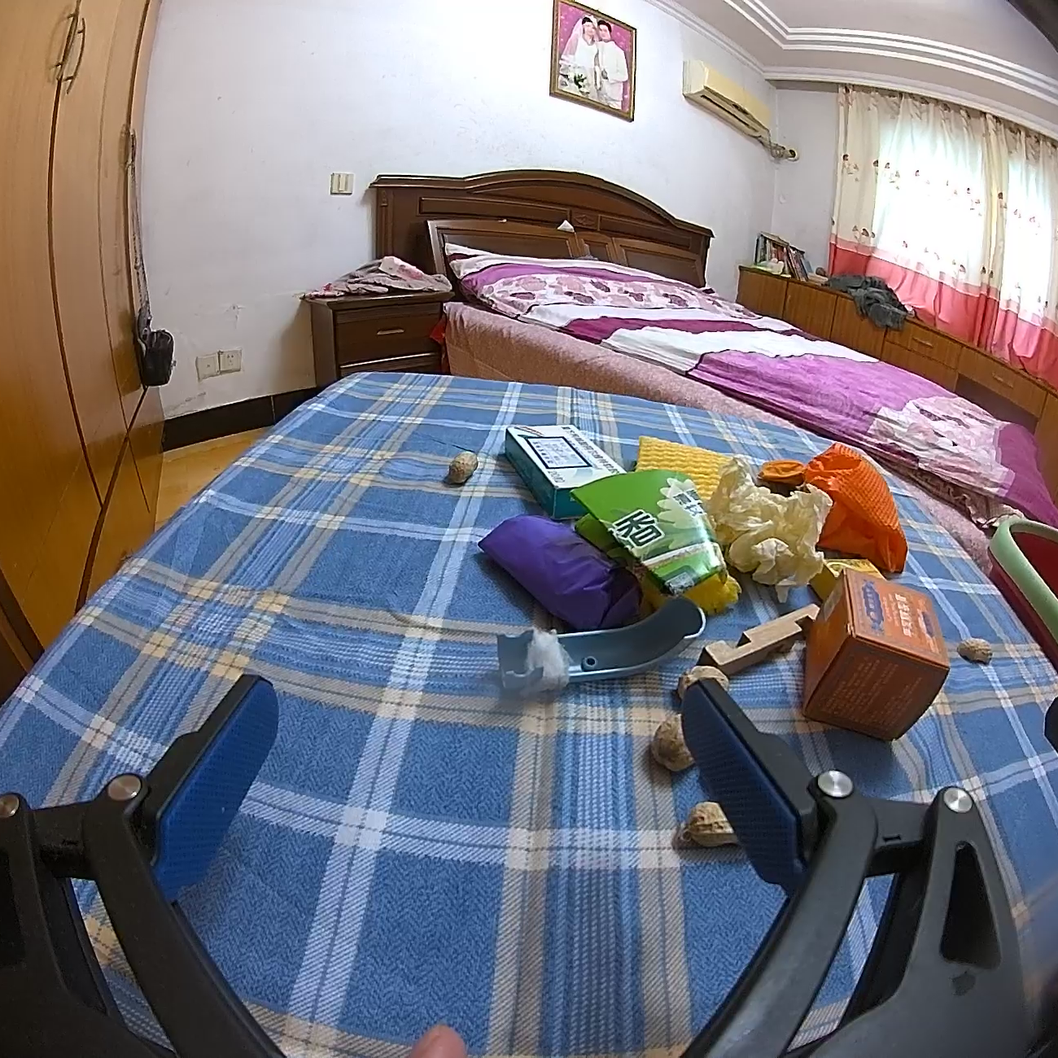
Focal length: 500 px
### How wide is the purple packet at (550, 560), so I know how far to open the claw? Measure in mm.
31

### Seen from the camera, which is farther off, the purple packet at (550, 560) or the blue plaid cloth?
purple packet

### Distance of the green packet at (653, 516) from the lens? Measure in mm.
186

